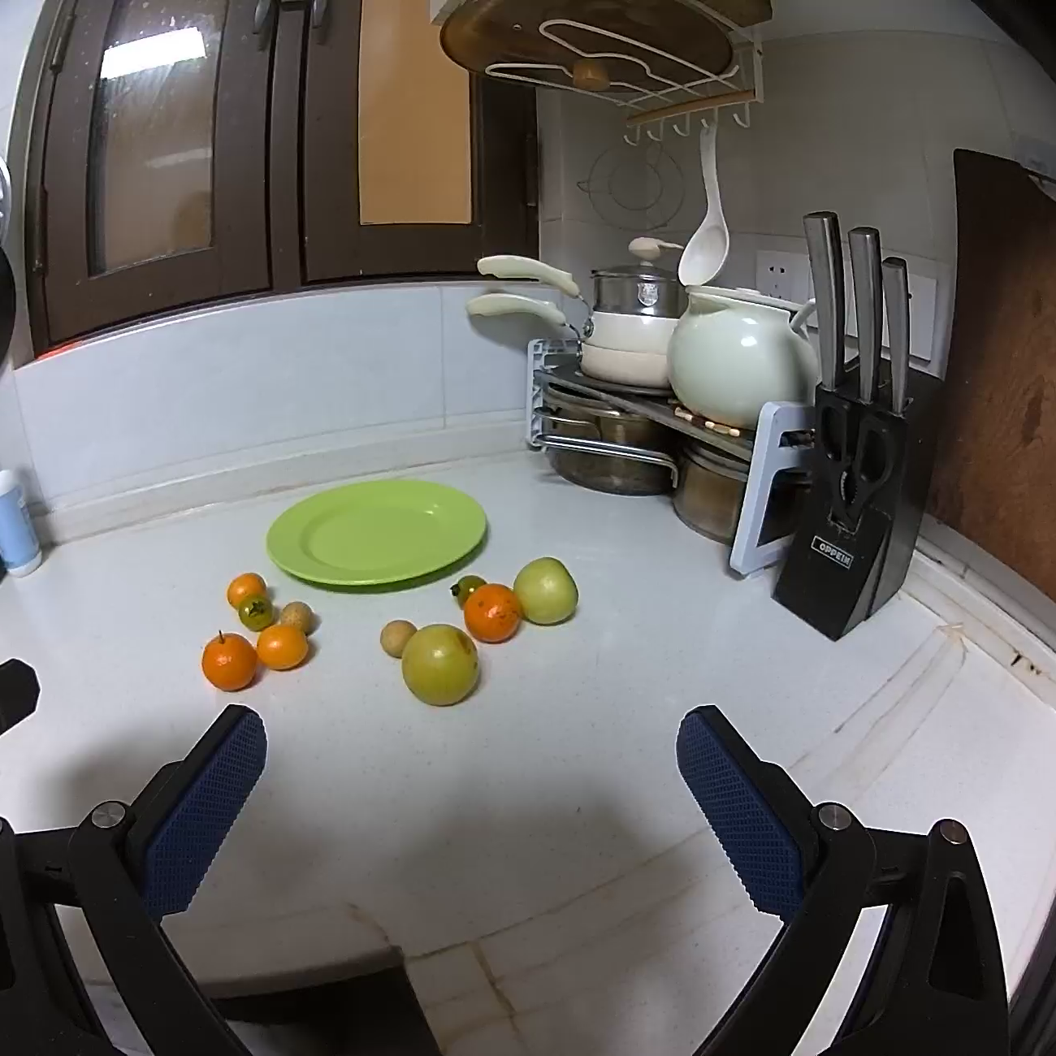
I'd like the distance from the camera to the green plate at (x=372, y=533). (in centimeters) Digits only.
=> 50.0
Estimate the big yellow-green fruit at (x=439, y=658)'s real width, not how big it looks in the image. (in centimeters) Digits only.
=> 4.7
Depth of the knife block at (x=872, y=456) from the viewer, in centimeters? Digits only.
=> 26.8
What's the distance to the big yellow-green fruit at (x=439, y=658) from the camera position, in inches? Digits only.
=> 11.6
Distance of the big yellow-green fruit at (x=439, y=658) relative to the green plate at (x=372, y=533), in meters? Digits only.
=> 0.238
